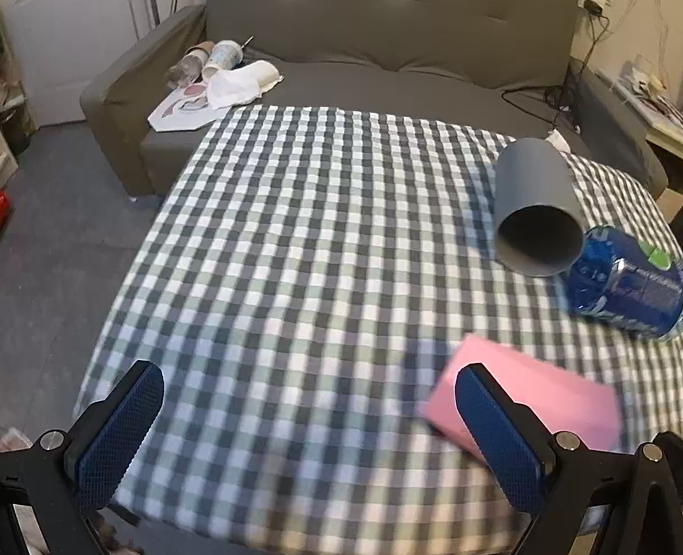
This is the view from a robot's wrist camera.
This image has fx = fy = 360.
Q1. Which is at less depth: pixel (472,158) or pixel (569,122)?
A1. pixel (472,158)

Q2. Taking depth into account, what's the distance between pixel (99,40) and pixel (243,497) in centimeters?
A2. 158.5 cm

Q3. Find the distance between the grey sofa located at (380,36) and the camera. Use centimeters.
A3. 86.0 cm

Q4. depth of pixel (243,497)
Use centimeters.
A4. 15.4 cm

